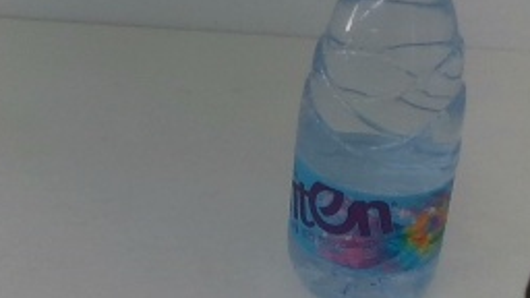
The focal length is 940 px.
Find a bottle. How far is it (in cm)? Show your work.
Position in the image: (384, 87)
Edges: (303, 96), (461, 116)
Size in pixels = √((461 - 303)² + (116 - 96)²) = 159 px
Real size ≈ 6.0 cm
Depth = focal length × real size / size in pixels = 940 × 6.0 / 159 = 35.5 cm
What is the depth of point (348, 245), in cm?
36.7
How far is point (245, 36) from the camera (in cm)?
65.4
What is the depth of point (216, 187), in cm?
47.3
